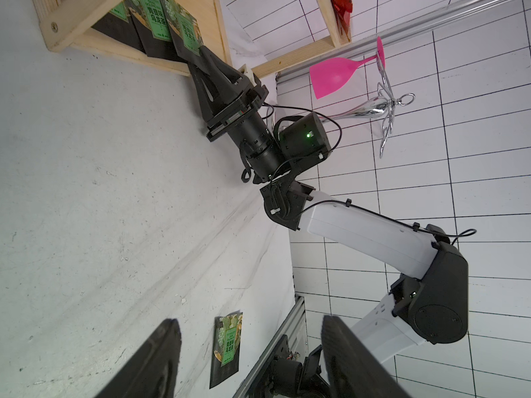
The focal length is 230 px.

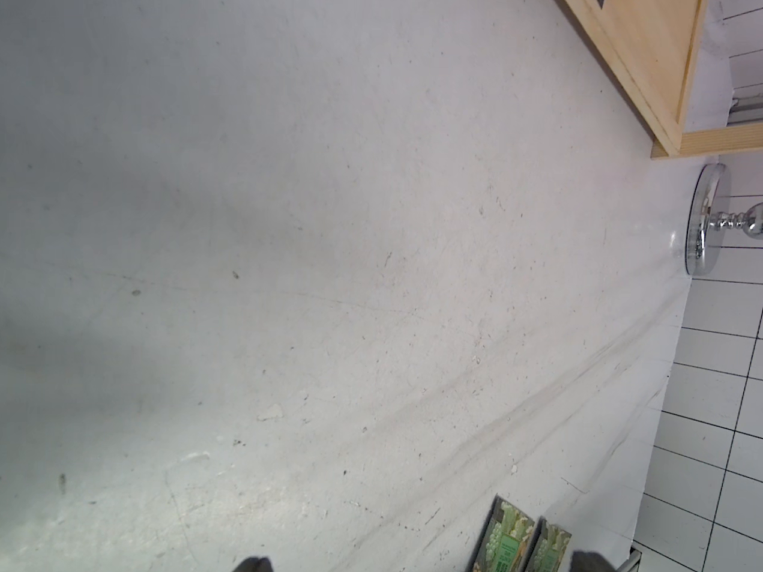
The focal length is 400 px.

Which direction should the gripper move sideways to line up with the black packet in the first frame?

left

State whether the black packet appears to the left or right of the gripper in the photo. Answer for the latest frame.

right

